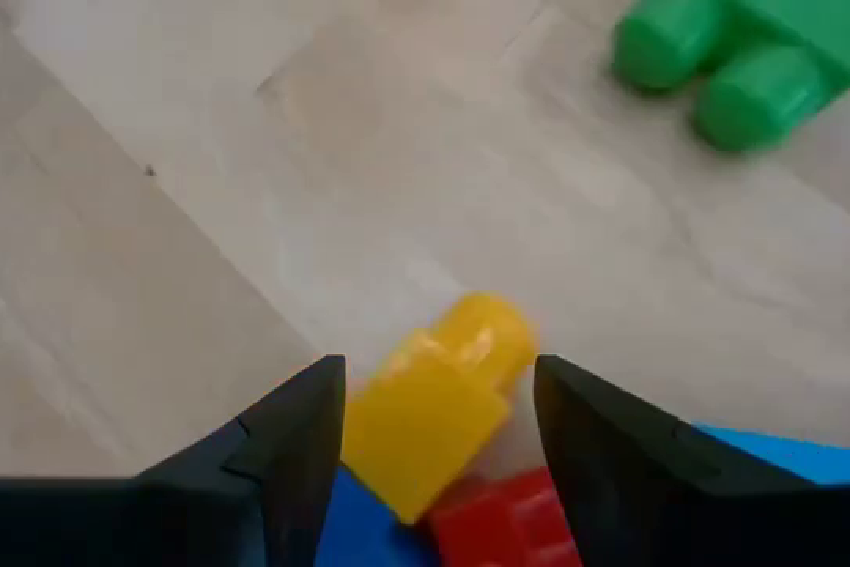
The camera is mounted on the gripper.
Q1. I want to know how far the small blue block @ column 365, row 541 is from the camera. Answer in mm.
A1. 121

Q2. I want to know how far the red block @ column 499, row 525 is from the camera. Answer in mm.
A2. 117

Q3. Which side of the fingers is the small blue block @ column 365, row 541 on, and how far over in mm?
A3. left: 17

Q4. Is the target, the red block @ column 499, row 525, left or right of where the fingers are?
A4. right

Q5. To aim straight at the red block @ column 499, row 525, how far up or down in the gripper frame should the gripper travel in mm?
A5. down: 38

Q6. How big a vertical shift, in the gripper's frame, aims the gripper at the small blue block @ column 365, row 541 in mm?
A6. down: 44

